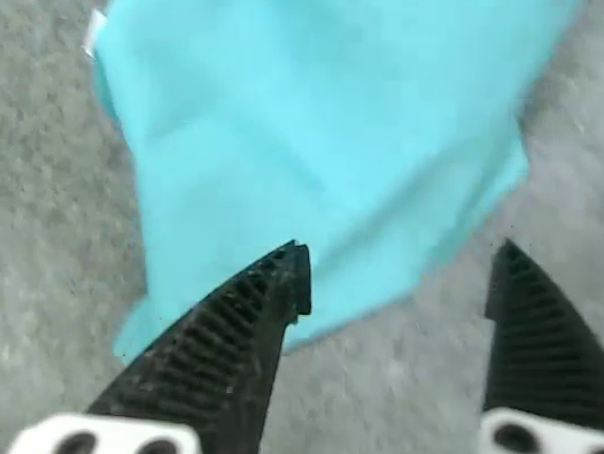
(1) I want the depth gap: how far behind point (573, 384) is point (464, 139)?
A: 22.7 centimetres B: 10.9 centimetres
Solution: B
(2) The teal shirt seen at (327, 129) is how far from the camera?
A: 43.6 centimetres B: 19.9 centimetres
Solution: B
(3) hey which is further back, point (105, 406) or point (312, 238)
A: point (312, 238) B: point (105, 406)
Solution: A
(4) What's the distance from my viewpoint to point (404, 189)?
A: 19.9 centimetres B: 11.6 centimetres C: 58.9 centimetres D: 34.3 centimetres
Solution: A
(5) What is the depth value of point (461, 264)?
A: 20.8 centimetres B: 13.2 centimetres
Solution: A
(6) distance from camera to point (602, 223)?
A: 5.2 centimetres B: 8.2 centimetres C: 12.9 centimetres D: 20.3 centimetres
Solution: D
